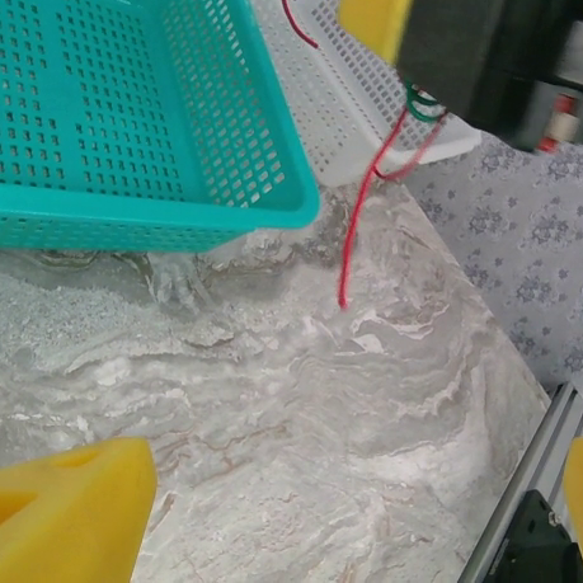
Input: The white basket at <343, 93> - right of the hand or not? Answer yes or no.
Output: No
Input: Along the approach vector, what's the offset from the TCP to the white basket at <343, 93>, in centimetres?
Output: About 41.1 centimetres
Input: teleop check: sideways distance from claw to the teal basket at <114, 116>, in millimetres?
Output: 201 millimetres to the left
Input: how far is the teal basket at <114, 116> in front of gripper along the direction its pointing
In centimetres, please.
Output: About 35.6 centimetres
